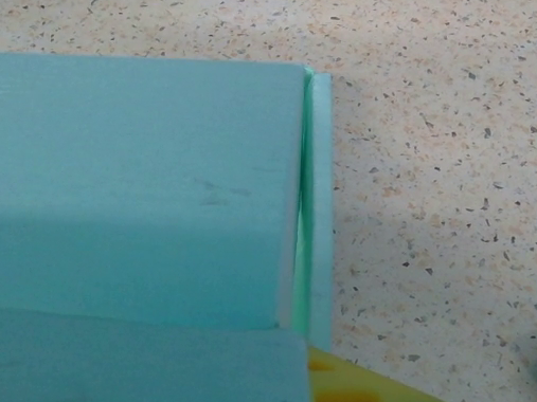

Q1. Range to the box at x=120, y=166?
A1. 4 in.

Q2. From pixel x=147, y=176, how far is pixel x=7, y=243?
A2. 1 in.

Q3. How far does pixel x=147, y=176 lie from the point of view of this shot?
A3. 4 in.

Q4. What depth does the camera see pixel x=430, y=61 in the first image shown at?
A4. 8 in.

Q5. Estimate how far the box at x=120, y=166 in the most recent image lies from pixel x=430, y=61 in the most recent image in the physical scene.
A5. 6 in.

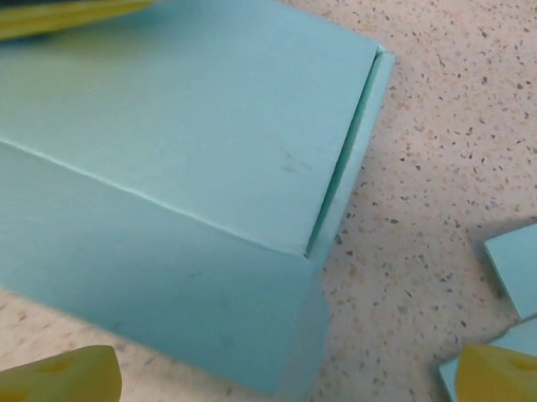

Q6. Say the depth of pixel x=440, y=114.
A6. 8 in.

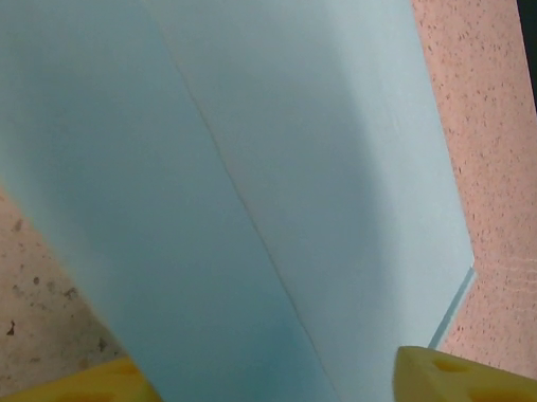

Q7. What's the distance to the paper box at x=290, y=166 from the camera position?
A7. 4 in.

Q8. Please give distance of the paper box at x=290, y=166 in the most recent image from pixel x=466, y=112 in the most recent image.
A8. 9 in.

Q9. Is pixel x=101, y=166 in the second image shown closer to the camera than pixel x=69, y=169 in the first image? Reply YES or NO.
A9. NO.

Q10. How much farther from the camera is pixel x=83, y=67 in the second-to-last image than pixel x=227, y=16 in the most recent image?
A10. 2 in.

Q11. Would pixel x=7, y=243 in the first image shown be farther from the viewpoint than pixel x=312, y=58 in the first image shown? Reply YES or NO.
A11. NO.

